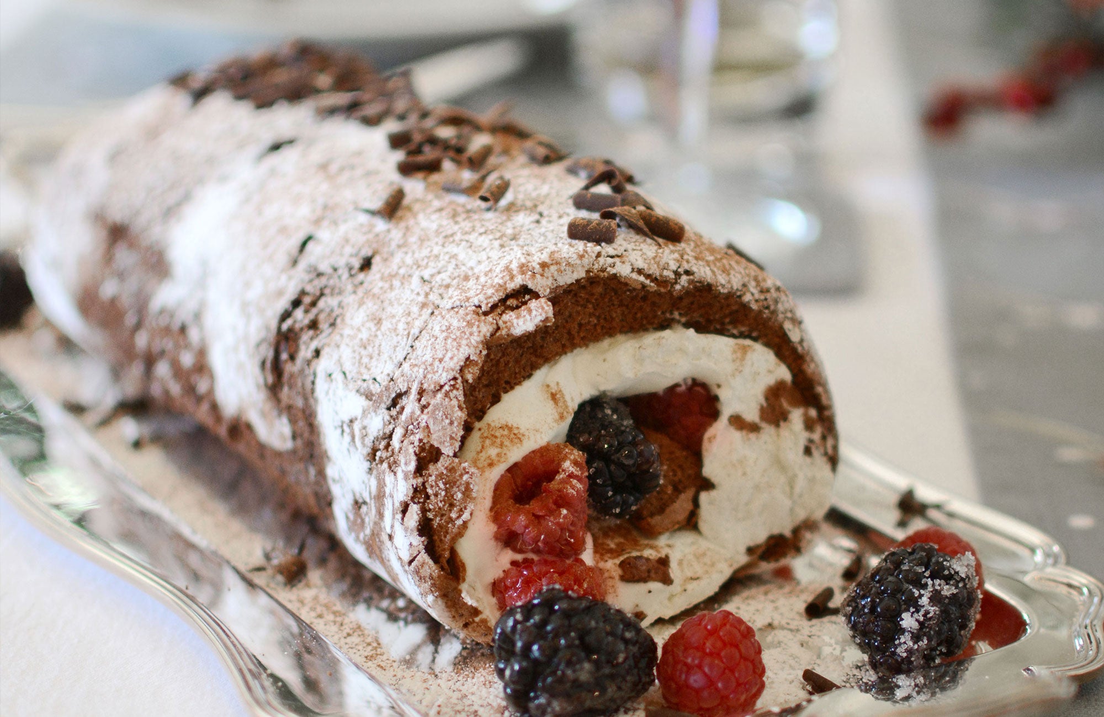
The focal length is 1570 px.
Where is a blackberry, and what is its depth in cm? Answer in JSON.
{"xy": [913, 609], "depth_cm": 25.3}
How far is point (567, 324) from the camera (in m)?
0.261
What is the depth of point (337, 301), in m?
0.279
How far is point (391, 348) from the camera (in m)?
0.263
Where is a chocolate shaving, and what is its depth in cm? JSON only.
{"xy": [595, 166], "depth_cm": 29.0}
